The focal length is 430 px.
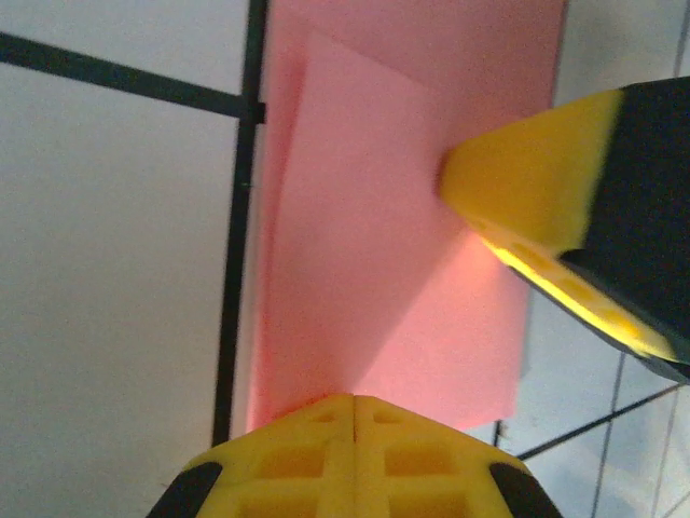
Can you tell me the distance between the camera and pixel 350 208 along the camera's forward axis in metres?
0.096

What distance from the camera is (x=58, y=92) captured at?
0.061 metres

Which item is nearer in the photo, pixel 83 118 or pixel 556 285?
pixel 83 118

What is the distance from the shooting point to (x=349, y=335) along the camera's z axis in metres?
0.101

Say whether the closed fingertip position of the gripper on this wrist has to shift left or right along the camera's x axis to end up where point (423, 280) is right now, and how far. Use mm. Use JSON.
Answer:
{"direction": "right", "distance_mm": 20}

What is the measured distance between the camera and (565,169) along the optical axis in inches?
3.29

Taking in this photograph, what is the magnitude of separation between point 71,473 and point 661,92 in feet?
0.408

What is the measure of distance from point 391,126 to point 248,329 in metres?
0.056

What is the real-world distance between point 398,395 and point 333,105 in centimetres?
7.5

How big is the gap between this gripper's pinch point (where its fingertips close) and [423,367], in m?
0.033

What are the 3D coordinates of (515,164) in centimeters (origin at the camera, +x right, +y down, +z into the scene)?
(3.8, -2.1, 9.3)

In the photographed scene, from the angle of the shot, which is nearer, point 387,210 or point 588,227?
point 588,227

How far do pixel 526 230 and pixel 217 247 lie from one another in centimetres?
6.1

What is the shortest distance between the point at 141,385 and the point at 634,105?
104mm

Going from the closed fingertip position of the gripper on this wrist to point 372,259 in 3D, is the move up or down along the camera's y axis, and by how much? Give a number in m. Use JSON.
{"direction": "up", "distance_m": 0.035}

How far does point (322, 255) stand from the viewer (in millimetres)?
93

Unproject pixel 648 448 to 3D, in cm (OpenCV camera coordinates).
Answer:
(18.2, 11.1, 25.1)

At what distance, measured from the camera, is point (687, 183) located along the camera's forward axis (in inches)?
3.00

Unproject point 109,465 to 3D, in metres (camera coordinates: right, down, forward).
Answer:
(-0.041, 0.036, 0.074)

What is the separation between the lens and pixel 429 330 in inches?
4.67

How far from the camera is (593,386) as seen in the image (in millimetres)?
191

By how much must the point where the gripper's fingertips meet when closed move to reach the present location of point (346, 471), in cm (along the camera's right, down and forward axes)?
(-0.1, -0.4, -3.2)

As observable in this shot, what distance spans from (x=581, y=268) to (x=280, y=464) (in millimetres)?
65

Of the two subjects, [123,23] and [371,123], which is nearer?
[123,23]

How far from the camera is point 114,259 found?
69 mm
